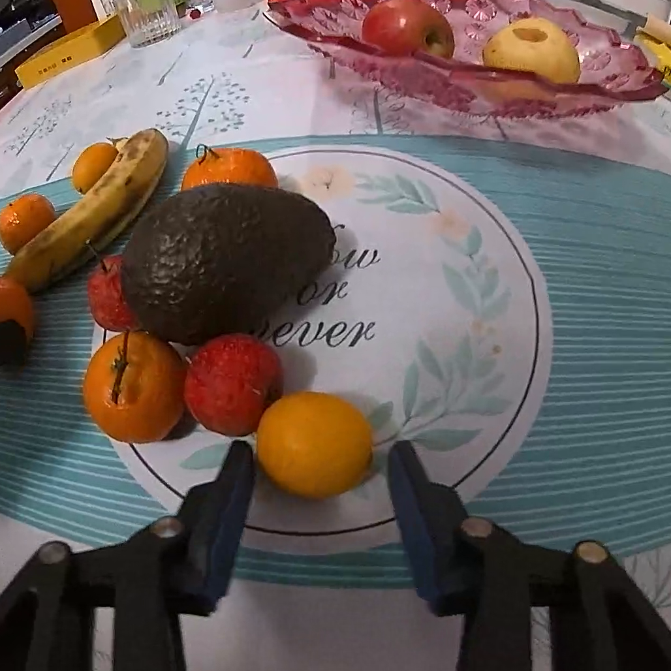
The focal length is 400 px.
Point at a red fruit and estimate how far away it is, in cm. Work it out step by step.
Pixel: (233, 384)
Edge pixels: (201, 424), (260, 341)
Size in the image = sqrt((260 - 201)**2 + (424 - 341)**2) = 102 px
Physical size ~ 3.2 cm
Depth = focal length * physical size / size in the image = 400 * 3.2 / 102 = 12.5 cm
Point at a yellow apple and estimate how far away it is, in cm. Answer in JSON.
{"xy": [532, 51], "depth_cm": 17.3}
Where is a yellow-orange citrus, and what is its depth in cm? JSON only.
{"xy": [314, 443], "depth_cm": 10.6}
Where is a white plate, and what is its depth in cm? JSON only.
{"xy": [450, 263], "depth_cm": 16.5}
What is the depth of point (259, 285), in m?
0.13
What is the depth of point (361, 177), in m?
0.20
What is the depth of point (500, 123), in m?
0.22
